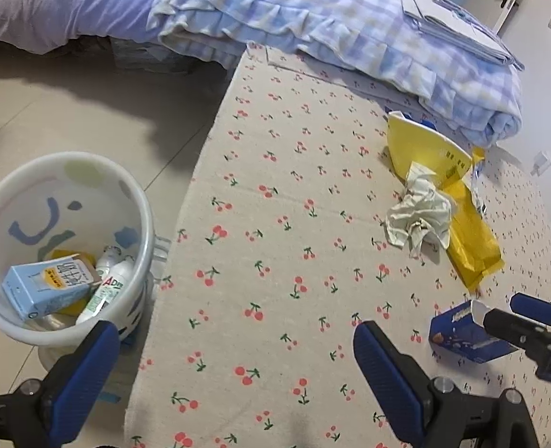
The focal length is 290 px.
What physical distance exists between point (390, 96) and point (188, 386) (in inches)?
19.11

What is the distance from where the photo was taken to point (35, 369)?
0.333m

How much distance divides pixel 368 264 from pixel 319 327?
0.258ft

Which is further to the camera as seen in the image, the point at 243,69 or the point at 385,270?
the point at 243,69

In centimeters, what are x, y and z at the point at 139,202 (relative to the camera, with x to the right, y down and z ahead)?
(-11.6, -2.0, 23.2)

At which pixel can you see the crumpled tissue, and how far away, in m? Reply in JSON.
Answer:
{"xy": [419, 216], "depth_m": 0.273}

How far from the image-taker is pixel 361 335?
0.342 feet

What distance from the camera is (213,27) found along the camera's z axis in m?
0.414

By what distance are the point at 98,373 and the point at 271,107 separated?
32.8 centimetres

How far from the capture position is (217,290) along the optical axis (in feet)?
0.670

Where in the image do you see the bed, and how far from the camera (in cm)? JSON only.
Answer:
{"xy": [319, 6], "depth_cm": 37.1}

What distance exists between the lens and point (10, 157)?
0.525 metres

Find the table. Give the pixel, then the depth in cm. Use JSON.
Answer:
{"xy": [271, 249], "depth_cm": 23.4}

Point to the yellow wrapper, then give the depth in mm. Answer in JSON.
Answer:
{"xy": [469, 239], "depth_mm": 280}

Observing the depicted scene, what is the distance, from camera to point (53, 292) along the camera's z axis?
21.8 centimetres

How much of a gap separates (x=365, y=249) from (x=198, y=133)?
594 mm

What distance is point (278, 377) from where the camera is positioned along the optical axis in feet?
0.600

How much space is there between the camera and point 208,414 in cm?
15.6

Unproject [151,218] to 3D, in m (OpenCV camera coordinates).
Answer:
(-0.103, -0.005, 0.229)

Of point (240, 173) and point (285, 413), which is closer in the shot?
point (285, 413)

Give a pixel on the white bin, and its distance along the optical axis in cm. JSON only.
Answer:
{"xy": [57, 249], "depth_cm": 31.2}

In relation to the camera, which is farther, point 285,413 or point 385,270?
point 385,270
